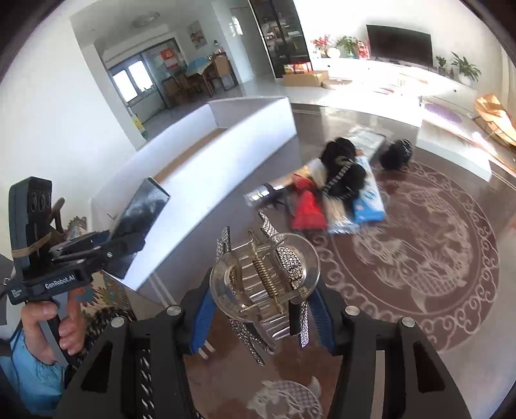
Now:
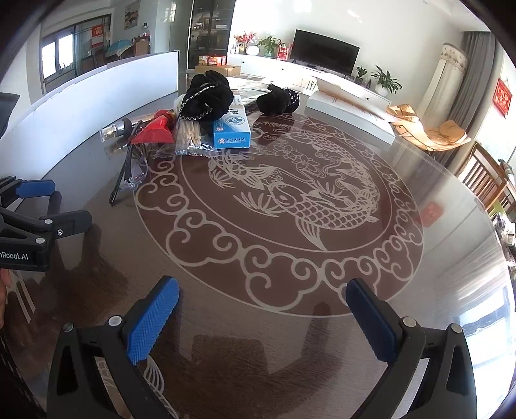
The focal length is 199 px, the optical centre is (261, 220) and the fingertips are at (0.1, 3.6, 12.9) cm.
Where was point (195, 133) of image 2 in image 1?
[341, 212]
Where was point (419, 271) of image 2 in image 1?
[484, 324]
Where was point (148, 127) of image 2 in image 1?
[302, 209]
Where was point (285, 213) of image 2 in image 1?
[406, 285]
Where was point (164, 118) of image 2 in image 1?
[312, 197]
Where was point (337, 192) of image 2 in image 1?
[441, 260]
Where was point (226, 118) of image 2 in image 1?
[362, 193]
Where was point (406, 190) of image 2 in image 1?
[495, 243]
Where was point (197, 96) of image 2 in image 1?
[340, 179]
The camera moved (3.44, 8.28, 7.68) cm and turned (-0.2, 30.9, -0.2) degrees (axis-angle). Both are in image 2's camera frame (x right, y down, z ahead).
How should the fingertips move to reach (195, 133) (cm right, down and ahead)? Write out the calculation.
Match in image 1: (341, 212)
Lens distortion: too large to triangulate
Depth by eye: about 19.2 cm
Right of the camera: about -7.1 cm
Down from the camera: about -9.5 cm
From the fingertips = (right, down, depth) - fingertips = (-7.1, -9.5, 19.2) - (0.1, 3.6, 12.9) = (-7.2, -13.1, 6.3) cm
Between the fingers? no
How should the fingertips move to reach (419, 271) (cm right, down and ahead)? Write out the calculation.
Match in image 1: (484, 324)
Lens distortion: too large to triangulate
Depth by eye: about 15.1 cm
Right of the camera: about 16.3 cm
Down from the camera: about 5.2 cm
From the fingertips = (right, down, depth) - fingertips = (16.3, 5.2, 15.1) - (0.1, 3.6, 12.9) = (16.2, 1.6, 2.2) cm
Between the fingers? no
